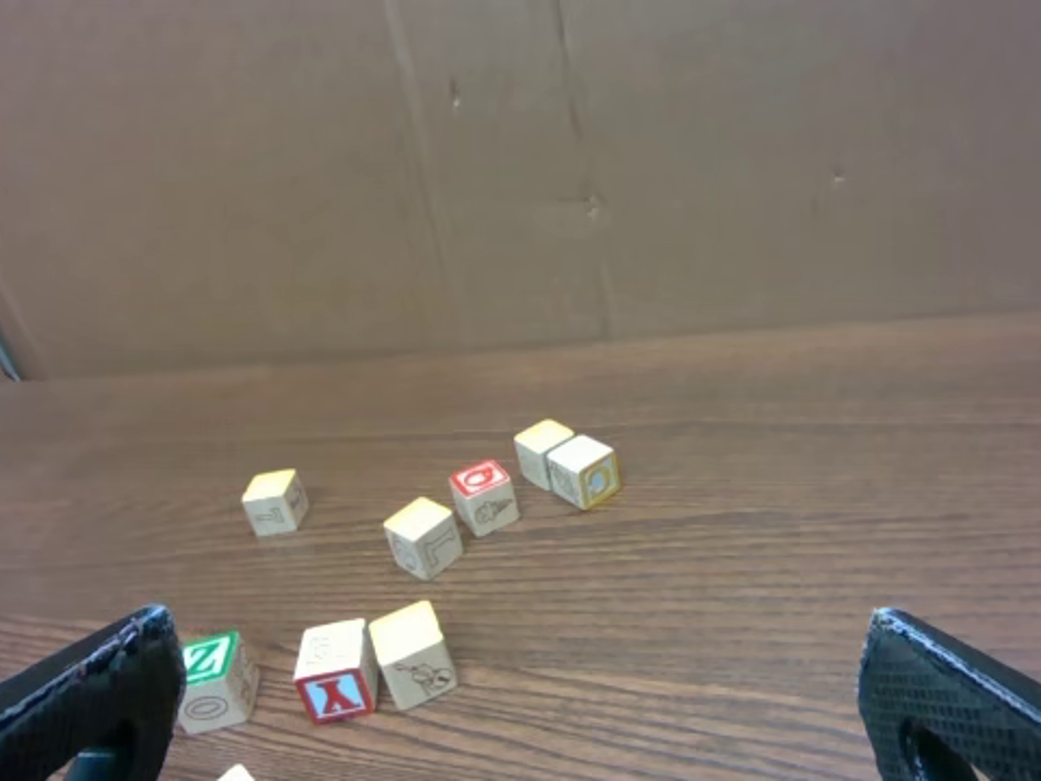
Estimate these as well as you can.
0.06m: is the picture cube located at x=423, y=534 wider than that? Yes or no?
no
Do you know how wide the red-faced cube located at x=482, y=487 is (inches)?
1.4in
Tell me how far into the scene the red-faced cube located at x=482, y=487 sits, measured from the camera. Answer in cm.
41.5cm
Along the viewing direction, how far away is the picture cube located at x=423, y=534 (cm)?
38.7cm
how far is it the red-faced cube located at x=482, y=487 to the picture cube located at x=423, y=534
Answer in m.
0.048m
